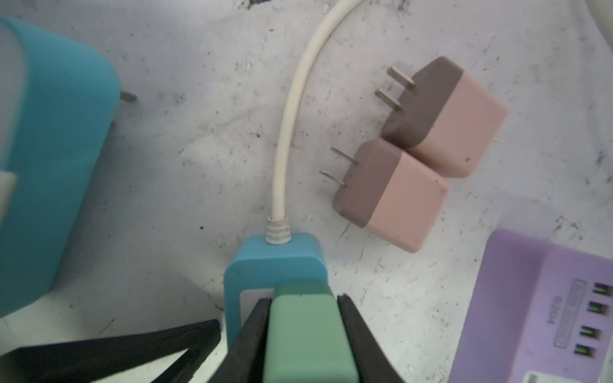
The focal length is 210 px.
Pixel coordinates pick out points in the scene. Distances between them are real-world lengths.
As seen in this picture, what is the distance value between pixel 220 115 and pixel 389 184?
0.10m

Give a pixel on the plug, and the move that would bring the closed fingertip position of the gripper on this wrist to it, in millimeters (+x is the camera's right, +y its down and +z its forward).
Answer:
(303, 334), offset (1, -7, -28)

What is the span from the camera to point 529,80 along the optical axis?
132mm

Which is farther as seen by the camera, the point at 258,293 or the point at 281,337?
the point at 258,293

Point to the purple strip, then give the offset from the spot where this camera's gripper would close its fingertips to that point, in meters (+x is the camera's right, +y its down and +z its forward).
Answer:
[517, 298], offset (0.115, 0.006, 0.019)

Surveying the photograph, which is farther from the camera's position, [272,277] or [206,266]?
[206,266]

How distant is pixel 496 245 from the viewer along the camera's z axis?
0.13m

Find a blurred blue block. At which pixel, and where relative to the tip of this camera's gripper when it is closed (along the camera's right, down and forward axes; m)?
(56, 149), offset (-0.099, -0.064, -0.007)

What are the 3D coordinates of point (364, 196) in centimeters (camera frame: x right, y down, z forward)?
(2.9, 0.5, 10.3)

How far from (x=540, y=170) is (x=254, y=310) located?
0.604 ft

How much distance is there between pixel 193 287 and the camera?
0.423 feet

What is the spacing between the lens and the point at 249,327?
2.97 inches

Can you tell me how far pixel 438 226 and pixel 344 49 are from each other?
4.53 inches

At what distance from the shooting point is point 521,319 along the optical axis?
11.0 cm

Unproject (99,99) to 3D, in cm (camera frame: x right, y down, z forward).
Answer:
(-8.6, -3.4, 9.1)

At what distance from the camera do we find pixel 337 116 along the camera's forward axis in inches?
4.99

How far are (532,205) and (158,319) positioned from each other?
241 millimetres

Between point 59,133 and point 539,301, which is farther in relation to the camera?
point 539,301

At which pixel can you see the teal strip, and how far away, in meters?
[252, 265], 0.099 meters

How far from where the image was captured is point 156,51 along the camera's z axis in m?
0.12

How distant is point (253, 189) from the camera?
0.13 m
